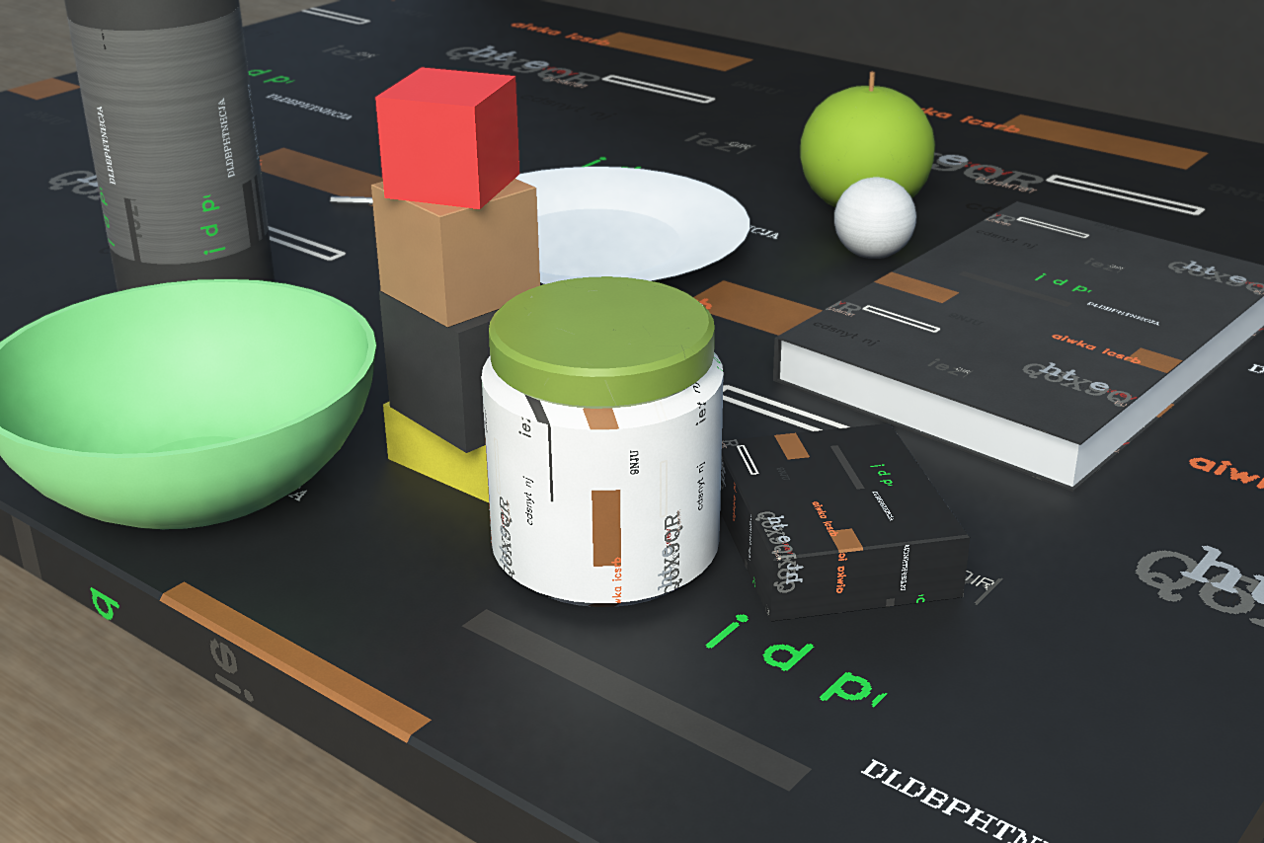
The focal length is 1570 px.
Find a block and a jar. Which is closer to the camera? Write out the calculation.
Block: at (457, 253), depth ≈ 57.4 cm
Jar: at (603, 439), depth ≈ 52.0 cm
Depths: 52.0 < 57.4
Closer to the camera: jar
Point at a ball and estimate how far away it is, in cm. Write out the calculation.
Location: (875, 217)
Opposite edges: (834, 218), (915, 218)
Size in pixels = 915 − 834 = 81 px
Actual size ≈ 4.2 cm
Distance = focal length × actual size / size in pixels = 1570 × 4.2 / 81 = 81.4 cm
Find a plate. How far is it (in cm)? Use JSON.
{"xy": [630, 223], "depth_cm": 87.0}
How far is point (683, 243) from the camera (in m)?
0.84
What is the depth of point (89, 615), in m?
2.02
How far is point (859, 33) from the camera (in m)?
1.19
